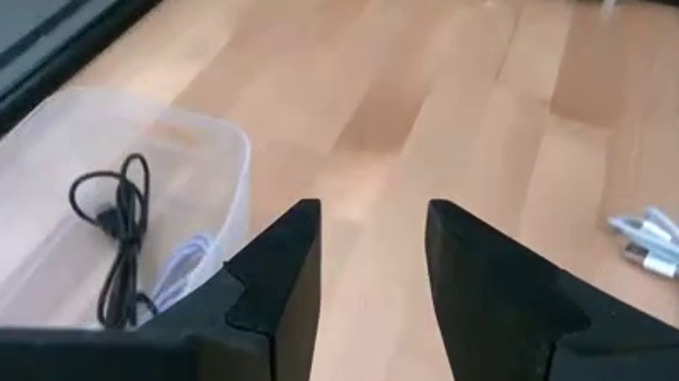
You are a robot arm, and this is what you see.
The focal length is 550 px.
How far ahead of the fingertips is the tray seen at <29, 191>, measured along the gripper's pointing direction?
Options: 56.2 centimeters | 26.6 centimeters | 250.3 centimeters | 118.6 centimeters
26.6 centimeters

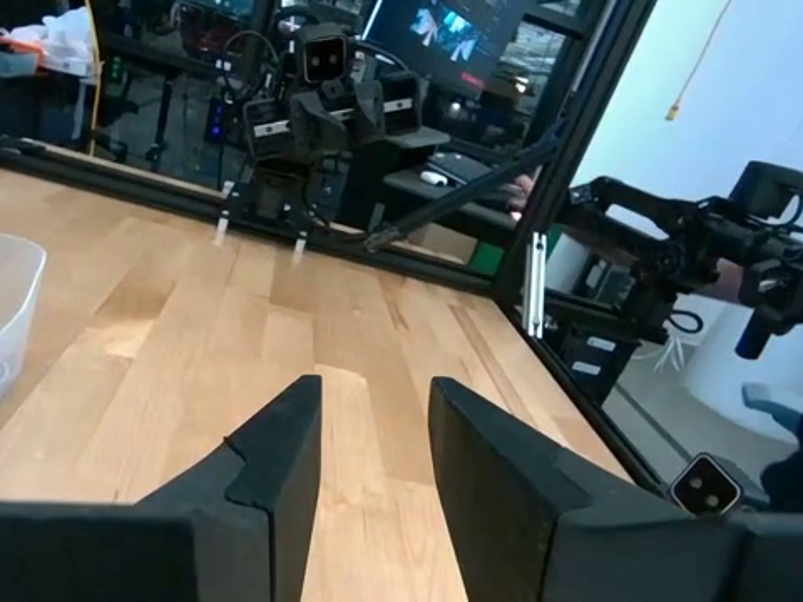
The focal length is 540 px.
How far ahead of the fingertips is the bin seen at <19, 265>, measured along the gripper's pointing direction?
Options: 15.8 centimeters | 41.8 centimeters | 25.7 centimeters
25.7 centimeters

